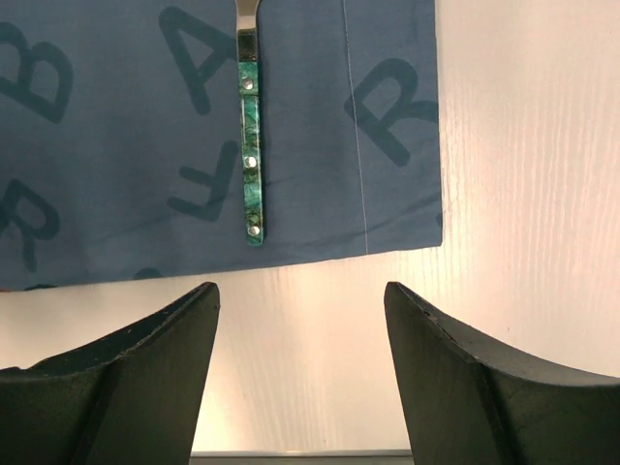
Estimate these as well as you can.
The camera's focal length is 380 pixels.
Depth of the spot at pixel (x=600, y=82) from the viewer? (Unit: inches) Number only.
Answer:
9
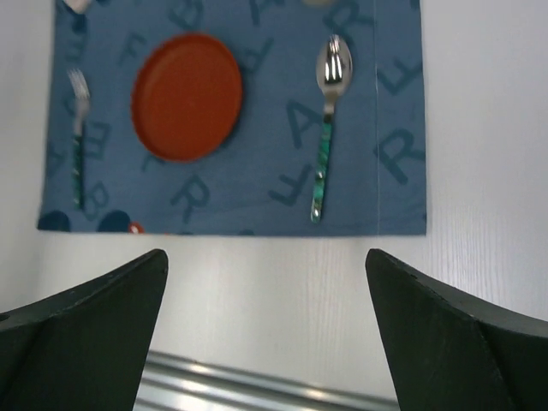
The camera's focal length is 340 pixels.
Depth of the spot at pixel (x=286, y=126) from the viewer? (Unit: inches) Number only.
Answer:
16
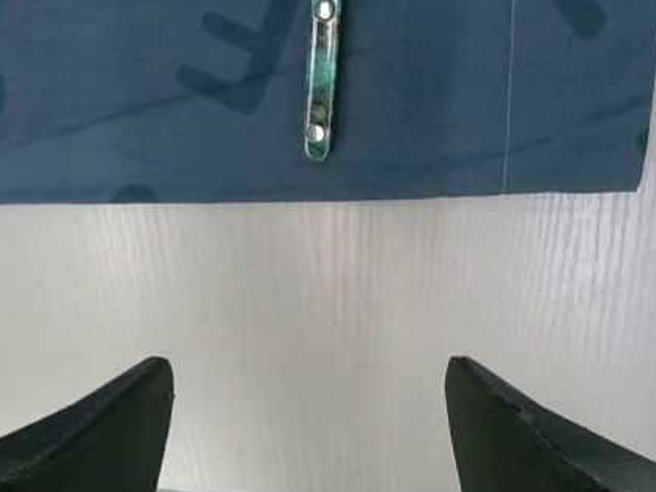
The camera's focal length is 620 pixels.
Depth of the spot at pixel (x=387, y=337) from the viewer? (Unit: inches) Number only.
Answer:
11
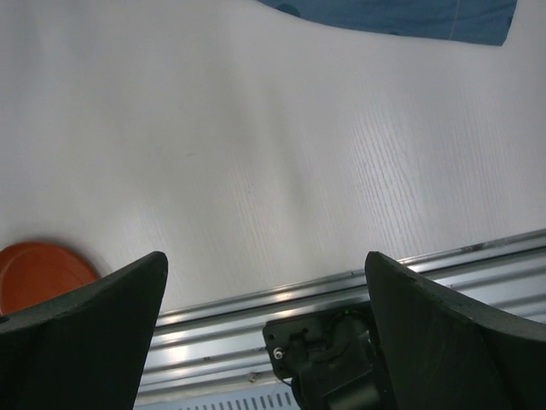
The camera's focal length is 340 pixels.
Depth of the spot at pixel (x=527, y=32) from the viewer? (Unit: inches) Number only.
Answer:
12
